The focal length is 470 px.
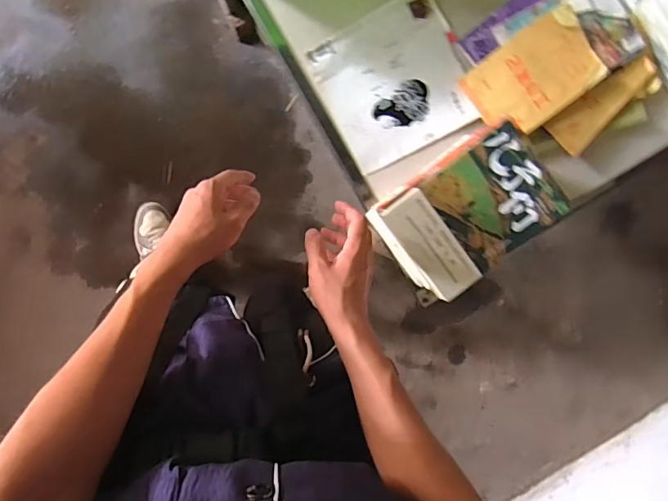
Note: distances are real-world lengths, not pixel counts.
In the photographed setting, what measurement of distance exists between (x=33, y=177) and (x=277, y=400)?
115.0 centimetres

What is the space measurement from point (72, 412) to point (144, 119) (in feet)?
3.506

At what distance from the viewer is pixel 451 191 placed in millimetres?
595

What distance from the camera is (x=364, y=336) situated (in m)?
0.449

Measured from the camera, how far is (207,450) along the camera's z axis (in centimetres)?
36.4

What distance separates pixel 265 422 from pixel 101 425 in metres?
0.125

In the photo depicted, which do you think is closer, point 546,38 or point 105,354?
point 105,354

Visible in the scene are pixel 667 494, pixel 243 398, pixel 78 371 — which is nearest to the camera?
pixel 78 371

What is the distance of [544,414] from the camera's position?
1.412m

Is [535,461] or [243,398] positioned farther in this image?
[535,461]

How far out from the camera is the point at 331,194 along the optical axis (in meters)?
1.303

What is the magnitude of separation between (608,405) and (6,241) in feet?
5.846

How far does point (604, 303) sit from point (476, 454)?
0.590m

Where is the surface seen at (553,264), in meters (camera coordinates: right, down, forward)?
(0.628, 0.041, 1.340)

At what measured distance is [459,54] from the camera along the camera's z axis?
71.4cm

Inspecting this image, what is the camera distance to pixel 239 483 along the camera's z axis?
0.956ft

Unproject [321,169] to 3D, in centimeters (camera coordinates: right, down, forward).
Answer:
(-3.3, -22.0, 129.1)

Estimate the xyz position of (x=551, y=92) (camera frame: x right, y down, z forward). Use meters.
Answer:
(0.319, -0.231, 0.692)

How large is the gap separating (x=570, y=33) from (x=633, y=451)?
1201 mm

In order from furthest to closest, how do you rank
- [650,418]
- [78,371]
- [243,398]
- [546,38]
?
[650,418]
[546,38]
[243,398]
[78,371]

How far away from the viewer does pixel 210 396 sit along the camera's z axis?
1.327 ft

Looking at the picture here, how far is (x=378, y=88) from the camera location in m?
0.713

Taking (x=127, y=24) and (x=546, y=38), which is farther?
(x=127, y=24)
